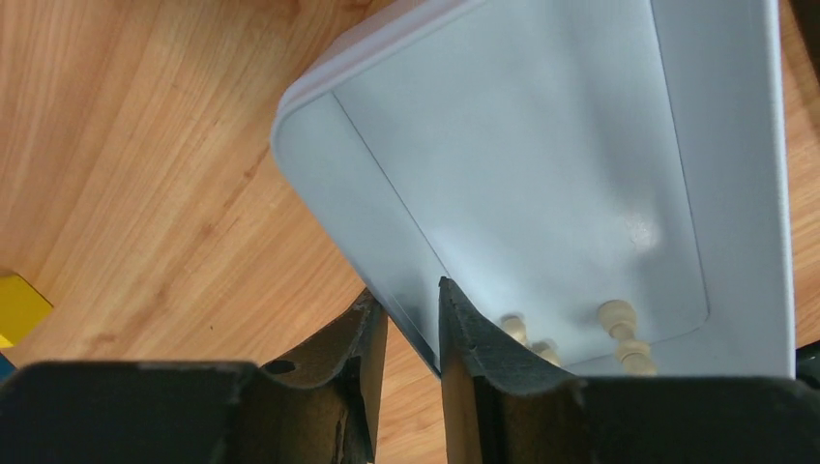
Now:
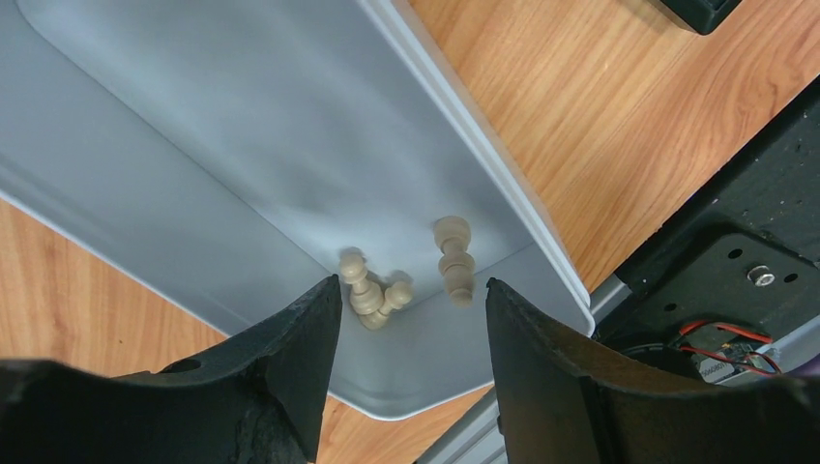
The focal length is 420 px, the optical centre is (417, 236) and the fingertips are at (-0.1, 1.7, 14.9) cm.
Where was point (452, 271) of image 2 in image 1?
[632, 358]
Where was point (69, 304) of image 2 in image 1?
[186, 281]
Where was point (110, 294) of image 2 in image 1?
[237, 283]
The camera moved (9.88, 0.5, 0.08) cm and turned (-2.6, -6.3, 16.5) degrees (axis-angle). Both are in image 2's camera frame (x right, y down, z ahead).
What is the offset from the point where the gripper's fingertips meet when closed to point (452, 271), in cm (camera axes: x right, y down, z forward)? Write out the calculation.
Match in image 1: (632, 358)
Lens distortion: small
Without the rotation = (632, 358) rotated by (2.6, 6.3, -16.5) degrees = (717, 269)
Shift in x = 717 - 452 = 265 px
Pixels from centre = 717 - 417 = 300 px
Depth = (focal length * move right - pixels from centre * move ahead) / shift = (420 * 9.88 - 300 * 0.08) / 265 = (4149.6 - 24) / 265 = 4125.6 / 265 = 15.6 cm
Right of the camera = (x - centre x) * depth / focal length = (452 - 417) * 15.6 / 420 = 1.3 cm
Down from the camera = (y - centre y) * depth / focal length = (271 - 236) * 15.6 / 420 = 1.3 cm
Offset = (right, down, depth) - fingertips = (1.3, 1.3, 15.6) - (-0.1, 1.7, 14.9) = (1.4, -0.4, 0.7) cm
Between the fingers? maybe
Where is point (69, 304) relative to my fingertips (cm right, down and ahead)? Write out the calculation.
Match in image 1: (186, 281)
Lens distortion: small
Without the rotation = (186, 281) rotated by (2.6, 6.3, -16.5) degrees = (262, 314)
Shift in x = 262 - 69 = 193 px
Pixels from centre = 262 - 417 = -155 px
Depth = (focal length * move right - pixels from centre * move ahead) / shift = (420 * 9.88 - (-155) * 0.08) / 193 = (4149.6 - (-12.4)) / 193 = 4162 / 193 = 21.6 cm
Right of the camera: about -18.2 cm
Down from the camera: about 3.6 cm
Offset = (right, down, depth) - fingertips = (-18.2, 3.6, 21.6) - (-0.1, 1.7, 14.9) = (-18.1, 1.9, 6.7) cm
Between the fingers? no
